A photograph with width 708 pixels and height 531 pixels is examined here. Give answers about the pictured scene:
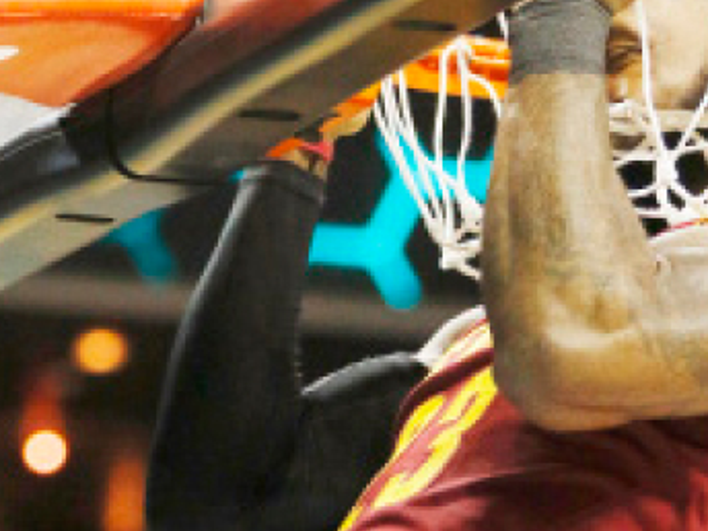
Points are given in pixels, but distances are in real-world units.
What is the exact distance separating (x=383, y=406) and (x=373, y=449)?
0.18 ft

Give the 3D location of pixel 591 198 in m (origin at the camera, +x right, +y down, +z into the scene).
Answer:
(0.21, -0.06, 4.42)

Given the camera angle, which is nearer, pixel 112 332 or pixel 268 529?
pixel 268 529

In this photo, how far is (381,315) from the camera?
10689 mm

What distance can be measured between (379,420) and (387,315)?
191 inches

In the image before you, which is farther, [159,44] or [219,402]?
[219,402]

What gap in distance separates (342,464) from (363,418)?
92 mm

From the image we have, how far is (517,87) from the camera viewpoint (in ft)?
14.8

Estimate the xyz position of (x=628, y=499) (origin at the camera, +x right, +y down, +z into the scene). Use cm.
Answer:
(26, 22, 476)

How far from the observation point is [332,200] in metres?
9.99

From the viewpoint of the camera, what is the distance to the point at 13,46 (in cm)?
428

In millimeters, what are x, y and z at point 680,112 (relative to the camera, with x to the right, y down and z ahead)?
(338, -159, 5181)

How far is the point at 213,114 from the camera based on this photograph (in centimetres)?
428

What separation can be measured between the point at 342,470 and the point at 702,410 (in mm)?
1314

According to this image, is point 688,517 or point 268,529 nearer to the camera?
point 688,517

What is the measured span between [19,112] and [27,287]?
24.9 ft

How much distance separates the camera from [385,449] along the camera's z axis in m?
5.83

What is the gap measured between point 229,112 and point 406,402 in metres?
1.30

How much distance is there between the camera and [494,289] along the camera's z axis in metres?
4.45

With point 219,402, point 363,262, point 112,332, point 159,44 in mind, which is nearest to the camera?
point 159,44

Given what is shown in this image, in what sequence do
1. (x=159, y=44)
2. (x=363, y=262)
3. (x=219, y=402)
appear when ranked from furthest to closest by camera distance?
1. (x=363, y=262)
2. (x=219, y=402)
3. (x=159, y=44)

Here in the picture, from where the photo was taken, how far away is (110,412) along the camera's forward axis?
1413cm

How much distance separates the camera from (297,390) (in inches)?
227
